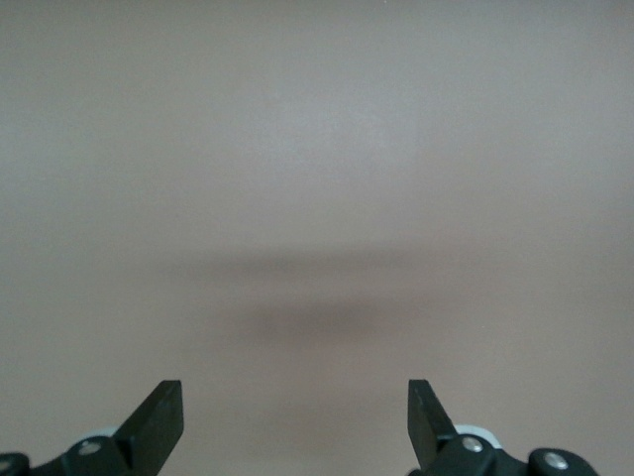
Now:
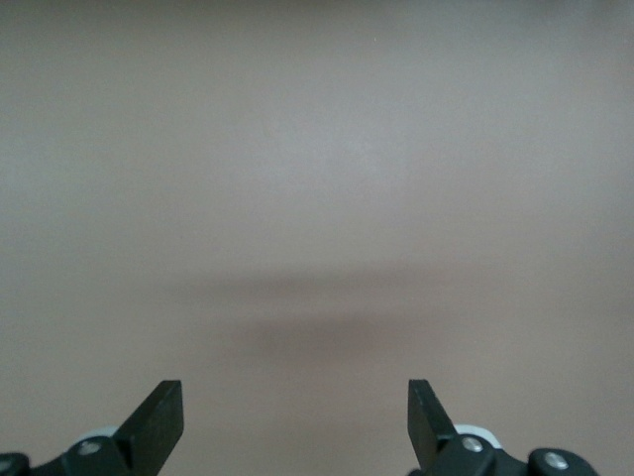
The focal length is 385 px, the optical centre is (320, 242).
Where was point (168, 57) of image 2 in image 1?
[161, 18]
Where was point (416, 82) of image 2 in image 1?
[428, 50]
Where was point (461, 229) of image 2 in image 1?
[471, 209]
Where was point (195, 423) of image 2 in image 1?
[193, 407]
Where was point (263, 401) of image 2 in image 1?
[262, 384]
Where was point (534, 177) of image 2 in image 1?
[550, 154]
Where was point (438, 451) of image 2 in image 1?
on the gripper
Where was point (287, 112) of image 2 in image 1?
[290, 81]
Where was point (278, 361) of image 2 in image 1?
[279, 344]
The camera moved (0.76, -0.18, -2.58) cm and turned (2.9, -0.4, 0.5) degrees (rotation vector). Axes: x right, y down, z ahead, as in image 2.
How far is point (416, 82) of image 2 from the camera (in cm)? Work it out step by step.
Match in image 1: (428, 50)
Lens distortion: small
Without the rotation = (428, 50) rotated by (-2.9, 0.4, -0.5) degrees = (427, 72)
Parallax in x = 427 - 416 = 11 px
Pixels from centre = 427 - 320 = 107 px
Depth = (focal length * move right - pixels from centre * move ahead) / parallax = (385 * 0.76 - 107 * (-2.58)) / 11 = (292.6 - (-276.06)) / 11 = 568.66 / 11 = 51.7 cm
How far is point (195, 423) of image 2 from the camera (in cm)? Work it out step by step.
Match in image 1: (193, 407)
Lens distortion: small
Without the rotation = (193, 407) rotated by (-2.9, 0.4, -0.5) degrees = (195, 431)
Parallax in y = 431 - 423 = 8 px, too small to triangulate
Estimated depth ≈ 56.7 cm
